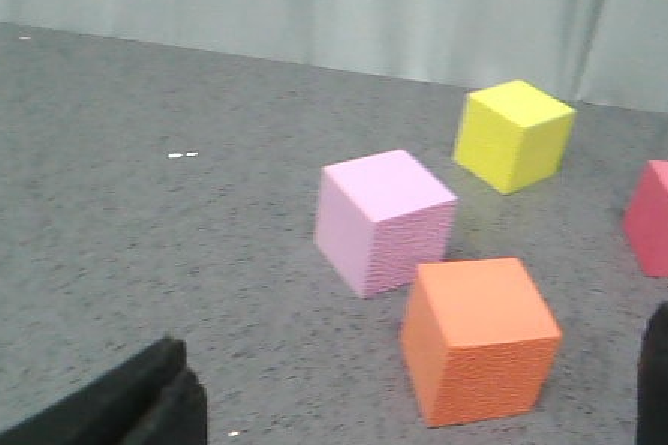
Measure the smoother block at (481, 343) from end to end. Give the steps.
Actual size ≈ 8.1 cm
Edge pixels: (475, 261), (487, 417)
Size in pixels = √((487 - 475)² + (417 - 261)²) = 156 px
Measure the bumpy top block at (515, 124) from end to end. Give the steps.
Actual size ≈ 8.8 cm
Edge pixels: (495, 187), (528, 84)
Size in pixels = √((528 - 495)² + (187 - 84)²) = 108 px
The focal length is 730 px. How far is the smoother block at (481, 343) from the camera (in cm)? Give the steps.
Distance from the camera = focal length × actual size / size in pixels = 730 × 8.1 / 156 = 37.9 cm
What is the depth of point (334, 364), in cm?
39.7
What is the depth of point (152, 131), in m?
0.55
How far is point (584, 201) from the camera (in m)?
0.57
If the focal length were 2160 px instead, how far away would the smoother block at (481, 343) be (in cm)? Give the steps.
Distance from the camera = focal length × actual size / size in pixels = 2160 × 8.1 / 156 = 112.2 cm
